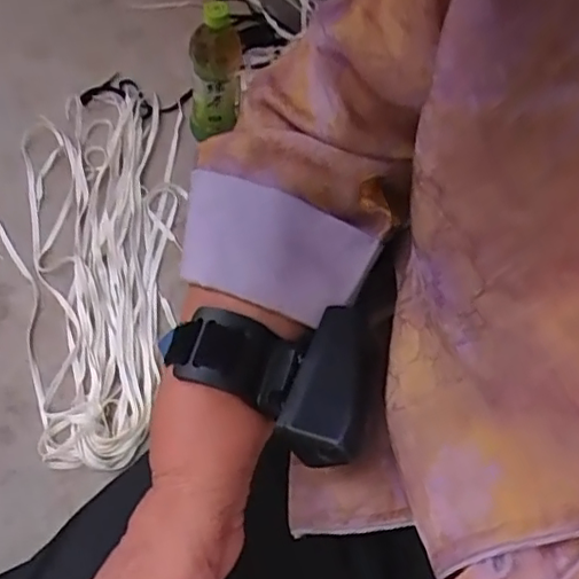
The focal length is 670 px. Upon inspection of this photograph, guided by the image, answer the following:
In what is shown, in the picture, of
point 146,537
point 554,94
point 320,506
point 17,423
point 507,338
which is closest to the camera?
point 554,94

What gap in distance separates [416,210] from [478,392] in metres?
0.074

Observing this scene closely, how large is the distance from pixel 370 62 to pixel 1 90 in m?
0.896

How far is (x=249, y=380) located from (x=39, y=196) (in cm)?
75.5

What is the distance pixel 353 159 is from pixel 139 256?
64.3 cm

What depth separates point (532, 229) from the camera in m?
0.232

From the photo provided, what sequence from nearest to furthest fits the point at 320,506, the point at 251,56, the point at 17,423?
the point at 320,506 → the point at 17,423 → the point at 251,56

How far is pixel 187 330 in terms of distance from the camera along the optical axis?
30.8 centimetres

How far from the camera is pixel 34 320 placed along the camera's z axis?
844 mm

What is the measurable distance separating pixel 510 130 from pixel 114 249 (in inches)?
29.70

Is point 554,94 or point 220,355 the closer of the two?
point 554,94

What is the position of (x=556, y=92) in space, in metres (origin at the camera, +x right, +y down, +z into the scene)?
(0.083, -0.061, 0.213)

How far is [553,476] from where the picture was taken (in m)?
0.226

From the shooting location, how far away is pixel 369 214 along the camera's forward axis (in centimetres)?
33.1

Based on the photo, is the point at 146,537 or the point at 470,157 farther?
the point at 146,537

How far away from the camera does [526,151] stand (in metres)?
0.222

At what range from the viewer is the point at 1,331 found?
32.75 inches

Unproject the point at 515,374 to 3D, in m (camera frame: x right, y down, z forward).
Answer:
(0.081, 0.030, 0.243)

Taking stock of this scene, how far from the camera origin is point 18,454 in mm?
751

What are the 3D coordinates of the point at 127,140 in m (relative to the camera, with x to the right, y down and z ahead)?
(-0.244, -0.225, 0.999)

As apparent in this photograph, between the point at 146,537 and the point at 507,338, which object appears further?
the point at 146,537

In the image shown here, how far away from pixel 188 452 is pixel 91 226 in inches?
27.02

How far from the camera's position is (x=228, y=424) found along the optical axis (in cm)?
28.6
